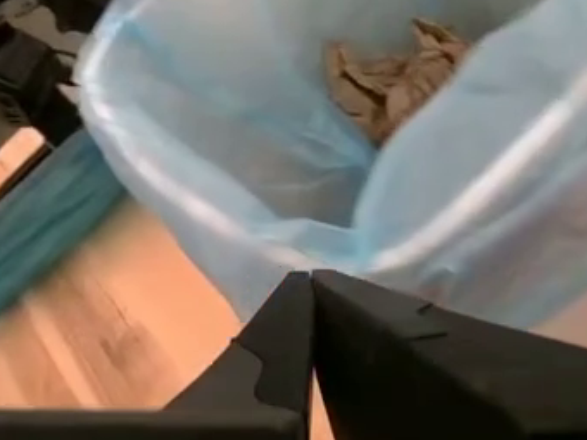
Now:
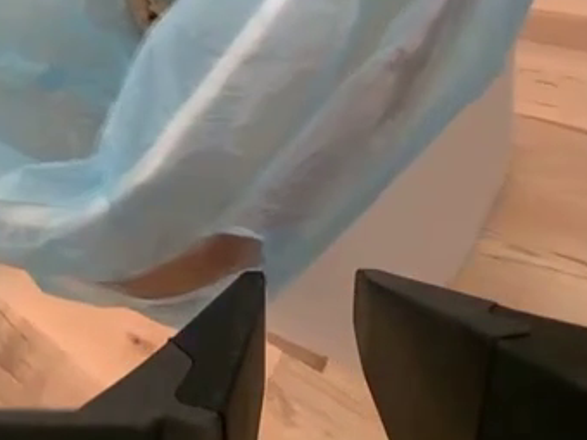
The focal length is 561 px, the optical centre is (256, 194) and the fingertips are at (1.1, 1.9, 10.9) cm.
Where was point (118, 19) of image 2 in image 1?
[314, 72]
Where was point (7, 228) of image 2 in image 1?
[271, 263]
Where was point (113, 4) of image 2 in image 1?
[312, 58]
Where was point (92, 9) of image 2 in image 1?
[298, 61]
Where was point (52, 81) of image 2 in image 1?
[255, 120]
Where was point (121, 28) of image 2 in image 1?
[314, 79]
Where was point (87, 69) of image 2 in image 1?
[284, 113]
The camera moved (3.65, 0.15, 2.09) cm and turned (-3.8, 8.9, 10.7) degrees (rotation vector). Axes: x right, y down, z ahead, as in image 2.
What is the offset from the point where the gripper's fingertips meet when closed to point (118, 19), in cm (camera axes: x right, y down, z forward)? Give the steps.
Same point in image 1: (314, 72)
Lens distortion: small
With the camera's turn undone = (314, 72) rotated by (3.8, -8.9, -10.7) degrees = (200, 32)
Disparity in x = 200 − 118 = 82 px
Pixels from centre = 200 − 256 = -56 px
Depth = (focal length × move right − pixels from centre × move ahead) ÷ disparity = (561 × 3.65 − (-56) × 2.09) ÷ 82 = (2047.65 − (-117.04)) ÷ 82 = 2164.69 ÷ 82 = 26.4 cm
Right of the camera = (x − centre x) × depth ÷ focal length = (118 − 256) × 26.4 ÷ 561 = -6.5 cm
Down from the camera = (y − centre y) × depth ÷ focal length = (19 − 194) × 26.4 ÷ 561 = -8.2 cm
Offset = (right, down, depth) − fingertips = (-6.5, -8.2, 26.4) − (1.1, 1.9, 10.9) = (-7.6, -10.1, 15.5) cm
Is that point where the fingertips would close? no
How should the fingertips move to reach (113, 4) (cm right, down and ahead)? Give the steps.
Same point in image 1: (312, 58)
Lens distortion: small
With the camera's turn undone = (312, 58) rotated by (3.8, -8.9, -10.7) degrees = (195, 18)
Disparity in x = 195 − 113 = 82 px
Pixels from centre = 195 − 256 = -61 px
Depth = (focal length × move right − pixels from centre × move ahead) ÷ disparity = (561 × 3.65 − (-61) × 2.09) ÷ 82 = (2047.65 − (-127.49)) ÷ 82 = 2175.14 ÷ 82 = 26.5 cm
Right of the camera = (x − centre x) × depth ÷ focal length = (113 − 256) × 26.5 ÷ 561 = -6.8 cm
Down from the camera = (y − centre y) × depth ÷ focal length = (4 − 194) × 26.5 ÷ 561 = -9.0 cm
Offset = (right, down, depth) − fingertips = (-6.8, -9.0, 26.5) − (1.1, 1.9, 10.9) = (-7.9, -10.9, 15.6) cm
Is that point where the fingertips would close? no
